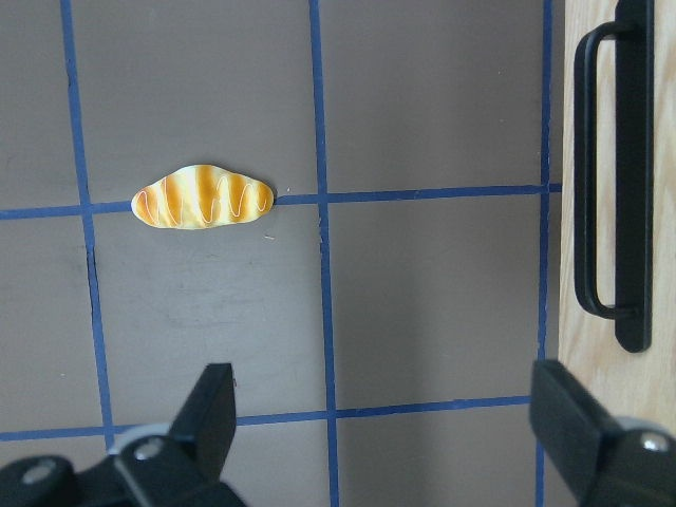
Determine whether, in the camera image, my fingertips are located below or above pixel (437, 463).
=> Above.
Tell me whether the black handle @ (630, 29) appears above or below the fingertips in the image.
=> Above.
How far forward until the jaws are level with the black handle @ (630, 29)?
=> 16.4 centimetres.
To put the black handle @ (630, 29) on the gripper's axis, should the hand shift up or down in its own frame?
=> Up.
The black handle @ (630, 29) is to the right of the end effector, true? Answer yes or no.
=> Yes.
